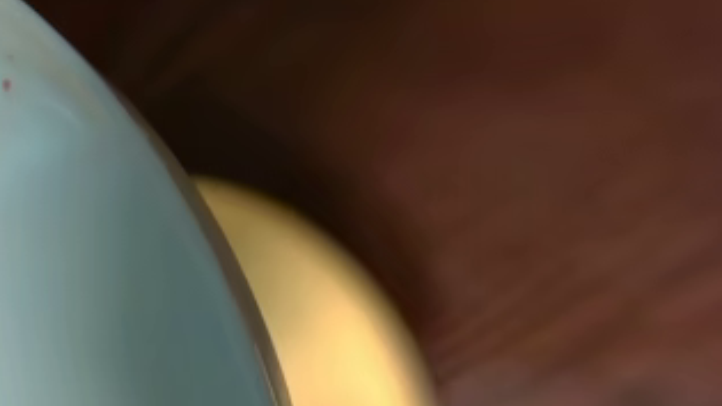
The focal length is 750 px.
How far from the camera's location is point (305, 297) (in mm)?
266

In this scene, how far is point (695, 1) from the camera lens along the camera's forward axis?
0.889 ft

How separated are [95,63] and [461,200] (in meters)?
0.146

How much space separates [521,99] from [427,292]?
75 mm

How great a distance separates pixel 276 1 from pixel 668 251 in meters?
0.163

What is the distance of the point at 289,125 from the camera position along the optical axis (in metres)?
0.274

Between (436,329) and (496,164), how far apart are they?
0.062 m

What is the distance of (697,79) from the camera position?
26.9cm

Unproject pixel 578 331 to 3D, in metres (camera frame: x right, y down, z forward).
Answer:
(0.075, 0.045, 0.263)

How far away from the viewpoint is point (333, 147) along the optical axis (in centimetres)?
27.3

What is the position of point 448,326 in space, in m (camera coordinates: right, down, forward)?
(0.030, 0.044, 0.265)

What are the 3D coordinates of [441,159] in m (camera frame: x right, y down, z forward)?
(0.028, -0.015, 0.271)

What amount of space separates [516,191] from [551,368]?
63mm

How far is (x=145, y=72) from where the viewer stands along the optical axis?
0.279 meters

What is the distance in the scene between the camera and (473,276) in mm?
267

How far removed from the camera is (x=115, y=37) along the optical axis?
28.1 centimetres

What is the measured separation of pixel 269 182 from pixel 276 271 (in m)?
0.033

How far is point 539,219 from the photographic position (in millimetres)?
267
